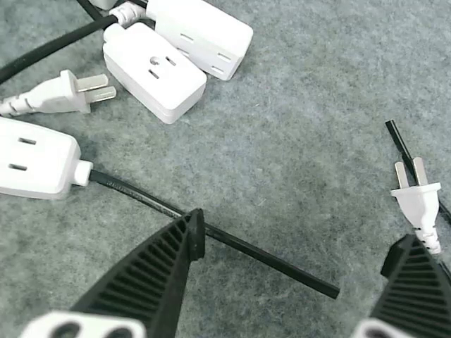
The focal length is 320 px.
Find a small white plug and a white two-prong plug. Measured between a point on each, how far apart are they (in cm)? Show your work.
Small white plug: at (66, 93), depth: about 14.8 cm
White two-prong plug: at (418, 201), depth: about 17.4 cm
Gap in the image plane: about 18.6 cm
Depth gap = 17.4 - 14.8 = 2.6 cm
Total distance = sqrt(gap in the image plane^2 + depth gap^2) = sqrt(18.6^2 + 2.6^2) = 18.8 cm
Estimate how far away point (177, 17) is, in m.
0.166
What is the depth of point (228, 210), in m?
0.168
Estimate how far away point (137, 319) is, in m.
0.077
